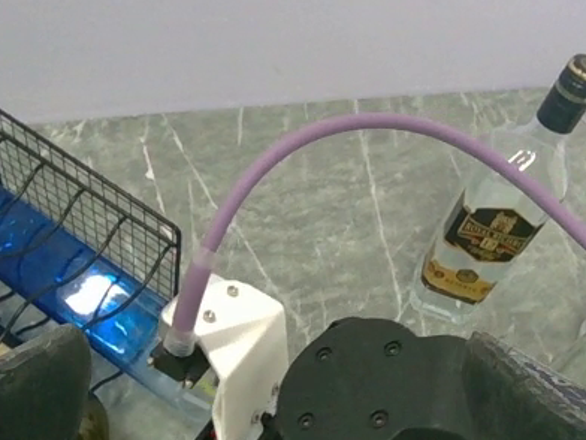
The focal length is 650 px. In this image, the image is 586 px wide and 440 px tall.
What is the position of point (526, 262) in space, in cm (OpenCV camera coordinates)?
(25.6, 4.7, 70.0)

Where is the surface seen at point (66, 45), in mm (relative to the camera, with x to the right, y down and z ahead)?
(-221, -169, 643)

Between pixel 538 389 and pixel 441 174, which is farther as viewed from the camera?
pixel 441 174

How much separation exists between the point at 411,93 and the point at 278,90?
0.189 metres

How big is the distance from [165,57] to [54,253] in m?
0.281

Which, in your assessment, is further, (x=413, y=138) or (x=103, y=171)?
(x=413, y=138)

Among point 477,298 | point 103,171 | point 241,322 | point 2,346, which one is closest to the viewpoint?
point 241,322

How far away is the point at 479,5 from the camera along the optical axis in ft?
2.561

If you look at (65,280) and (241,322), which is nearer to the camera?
(241,322)

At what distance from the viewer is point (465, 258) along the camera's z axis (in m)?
0.553

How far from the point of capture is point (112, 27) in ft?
2.115

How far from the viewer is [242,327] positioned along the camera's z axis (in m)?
0.278

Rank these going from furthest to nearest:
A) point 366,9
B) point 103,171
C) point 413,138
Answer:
point 413,138, point 366,9, point 103,171

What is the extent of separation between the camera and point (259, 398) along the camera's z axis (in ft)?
0.945

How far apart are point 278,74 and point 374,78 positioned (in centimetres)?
13.1

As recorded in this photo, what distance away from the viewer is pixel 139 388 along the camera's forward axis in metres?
0.519

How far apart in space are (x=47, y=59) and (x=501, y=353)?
24.53 inches

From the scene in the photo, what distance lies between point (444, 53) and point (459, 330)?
1.232 feet

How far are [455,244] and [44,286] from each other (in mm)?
333

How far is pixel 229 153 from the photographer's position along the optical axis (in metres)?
0.718

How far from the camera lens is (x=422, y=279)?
59.9 cm

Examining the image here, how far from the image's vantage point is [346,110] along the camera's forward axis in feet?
2.640

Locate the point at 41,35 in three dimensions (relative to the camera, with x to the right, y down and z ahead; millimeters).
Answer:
(-239, -175, 626)
